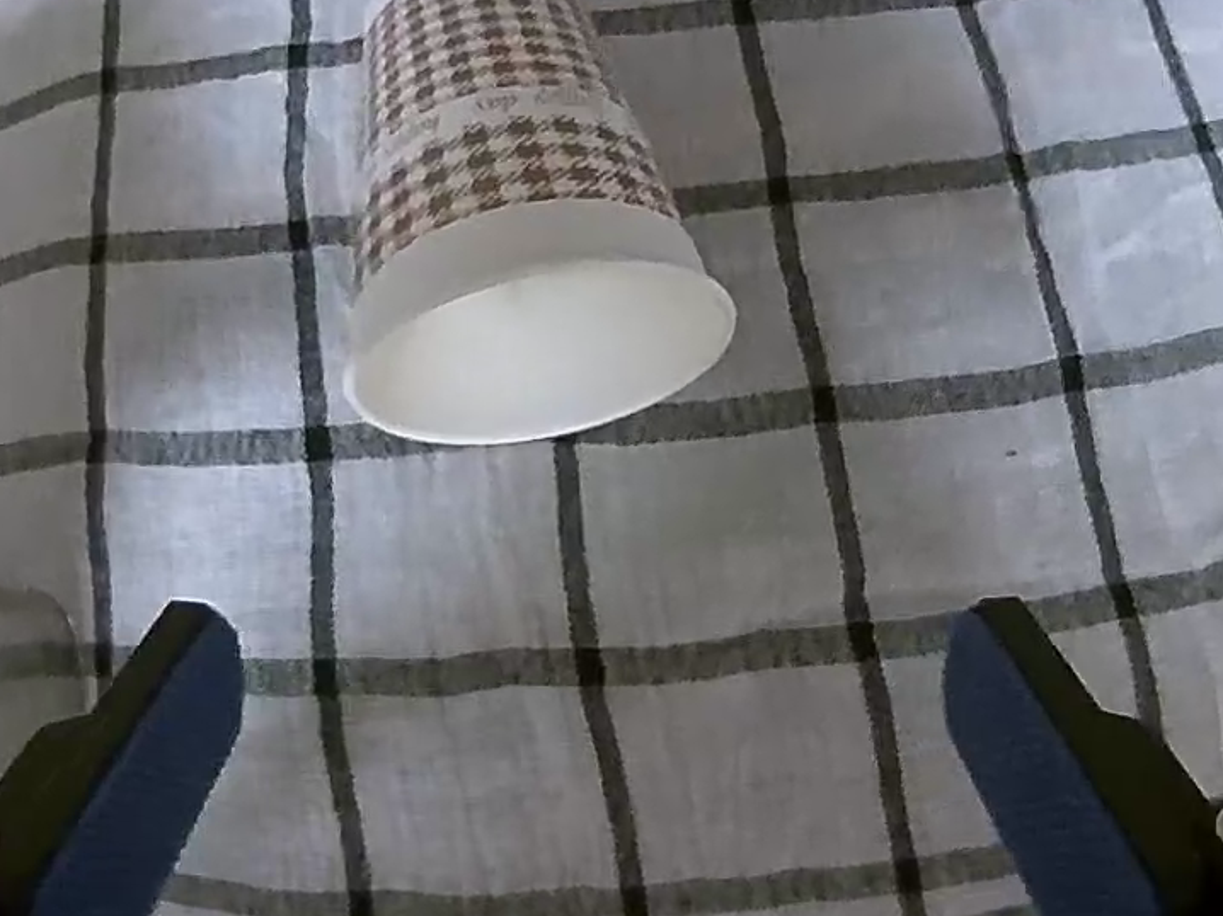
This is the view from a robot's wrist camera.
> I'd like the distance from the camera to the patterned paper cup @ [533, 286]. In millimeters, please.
173 millimeters
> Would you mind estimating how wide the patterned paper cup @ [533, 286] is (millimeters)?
57 millimeters
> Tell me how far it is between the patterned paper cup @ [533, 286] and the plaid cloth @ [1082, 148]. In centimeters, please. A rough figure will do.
15 centimeters
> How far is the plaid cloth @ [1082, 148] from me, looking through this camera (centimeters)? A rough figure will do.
24 centimeters
